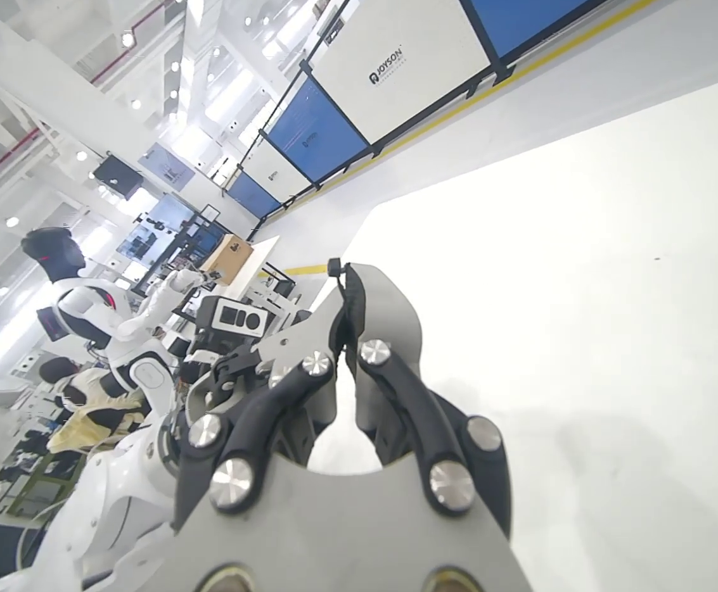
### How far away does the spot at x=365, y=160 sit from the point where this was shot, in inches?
Roughly 131.0in.

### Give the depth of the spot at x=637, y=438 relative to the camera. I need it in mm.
Roughly 193mm.

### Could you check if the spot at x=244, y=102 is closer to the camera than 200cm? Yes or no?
No.

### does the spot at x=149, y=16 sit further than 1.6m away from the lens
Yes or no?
Yes.

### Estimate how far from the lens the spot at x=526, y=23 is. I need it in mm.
Roughly 1788mm.

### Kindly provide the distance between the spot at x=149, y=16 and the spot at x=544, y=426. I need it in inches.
Roughly 227.4in.

